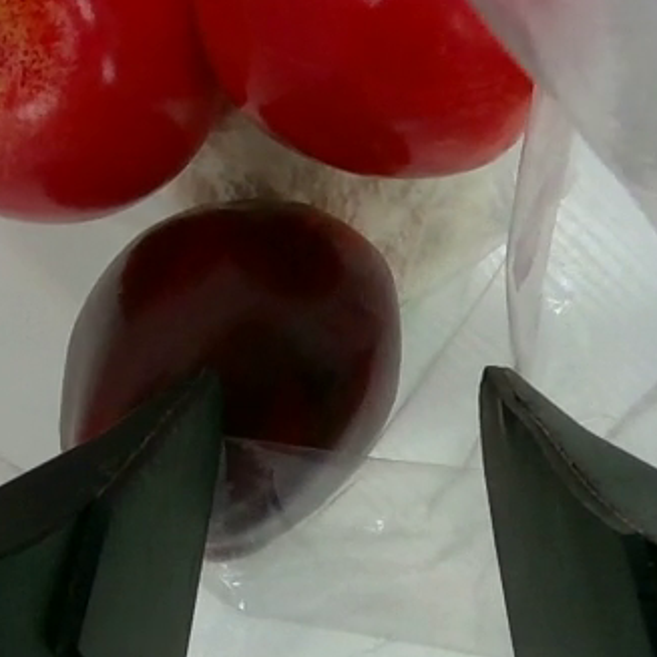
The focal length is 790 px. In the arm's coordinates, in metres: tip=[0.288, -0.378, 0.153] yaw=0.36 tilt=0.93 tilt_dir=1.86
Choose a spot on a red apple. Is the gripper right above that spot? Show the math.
Red apple: pixel (21, 31)
Spot straight below the gripper: (316, 368)
Offset right in the image ~ -0.055 m
Offset up in the image ~ 0.061 m
Image right, in the arm's axes = (cos(yaw), sin(yaw)) = (cos(0.36), sin(0.36)) = (0.936, 0.352)
Image up, in the arm's axes = (-sin(yaw), cos(yaw)) = (-0.352, 0.936)
Move = offset right * image right + offset up * image up = -0.055 * (0.936, 0.352) + 0.061 * (-0.352, 0.936) = (-0.073, 0.038) m
Target = tip + move = (0.288, -0.378) + (-0.073, 0.038) = (0.215, -0.340) m
Distance to move = sqrt((-0.073)**2 + 0.038**2) = 0.082 m
Lined up (within 0.02 m)? 0.082 >= 0.02, so no
